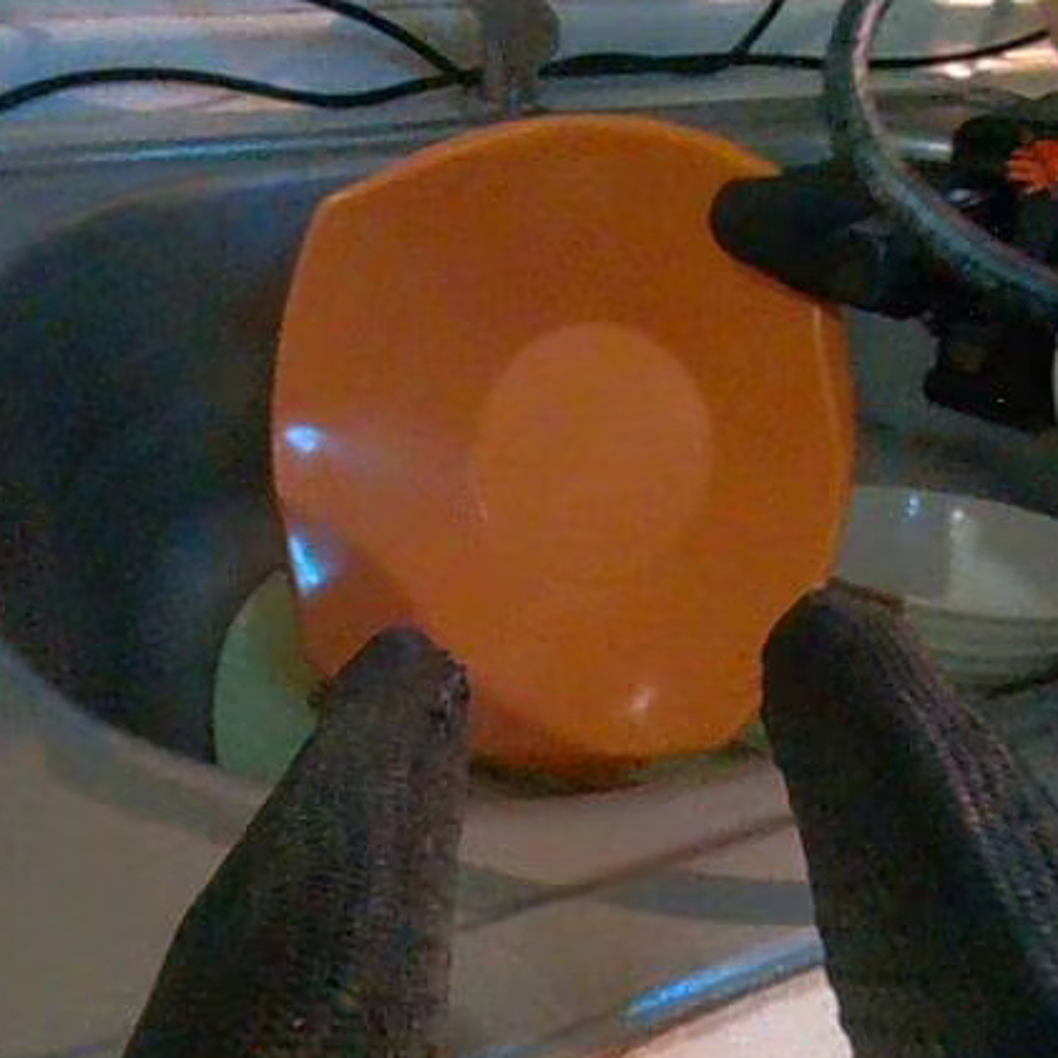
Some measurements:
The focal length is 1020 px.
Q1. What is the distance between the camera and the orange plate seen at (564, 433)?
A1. 29.8 centimeters.

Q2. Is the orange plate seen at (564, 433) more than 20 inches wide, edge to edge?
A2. No.

